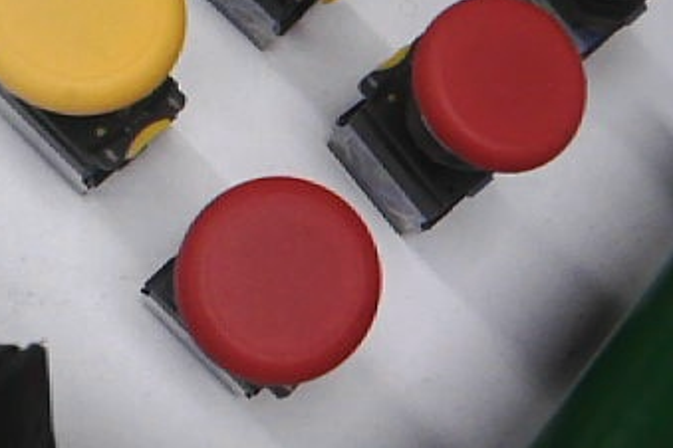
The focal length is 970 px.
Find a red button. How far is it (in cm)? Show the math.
Location: (276, 274)
Endpoints: (206, 208), (351, 352)
Apparent span = √((351 - 206)² + (352 - 208)²) = 204 px
Actual span ≈ 3.8 cm
Depth = focal length · actual span / apparent span = 970 · 3.8 / 204 = 18.1 cm
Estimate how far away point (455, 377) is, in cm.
26.1
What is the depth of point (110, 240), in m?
0.243
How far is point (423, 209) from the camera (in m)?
0.241
